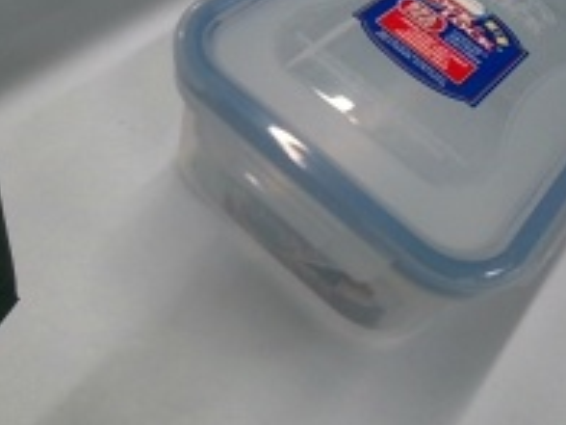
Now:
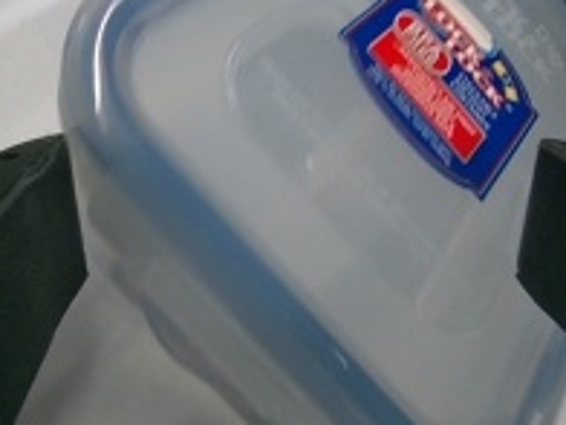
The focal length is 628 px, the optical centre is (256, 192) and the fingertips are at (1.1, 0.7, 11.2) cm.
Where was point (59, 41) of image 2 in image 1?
[170, 43]
